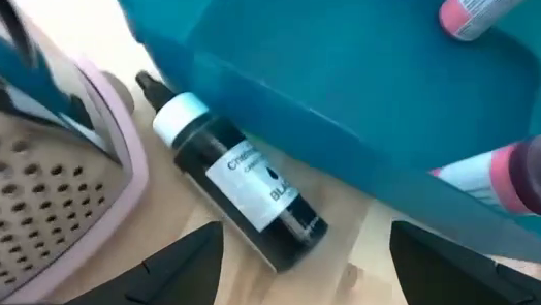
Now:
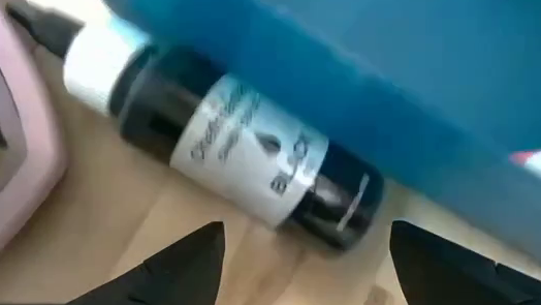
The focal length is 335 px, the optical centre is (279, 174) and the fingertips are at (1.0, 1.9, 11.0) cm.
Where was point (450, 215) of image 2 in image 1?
[394, 211]
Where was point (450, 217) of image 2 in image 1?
[394, 212]
